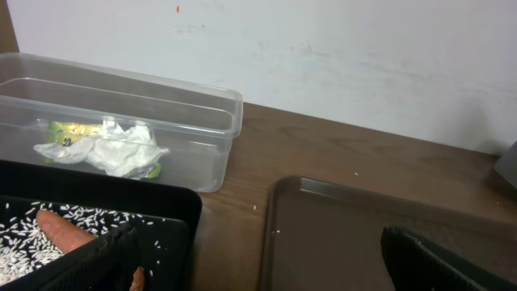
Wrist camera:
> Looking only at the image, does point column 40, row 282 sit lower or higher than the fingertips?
In the image, point column 40, row 282 appears lower than the fingertips.
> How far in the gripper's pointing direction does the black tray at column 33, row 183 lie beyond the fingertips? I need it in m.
The black tray at column 33, row 183 is 0.154 meters ahead.
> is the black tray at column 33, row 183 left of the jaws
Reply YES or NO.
YES.
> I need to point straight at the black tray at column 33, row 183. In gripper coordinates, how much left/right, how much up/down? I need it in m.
Move the gripper 0.236 meters left and 0.081 meters down.
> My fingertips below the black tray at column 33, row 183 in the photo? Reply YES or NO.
YES.
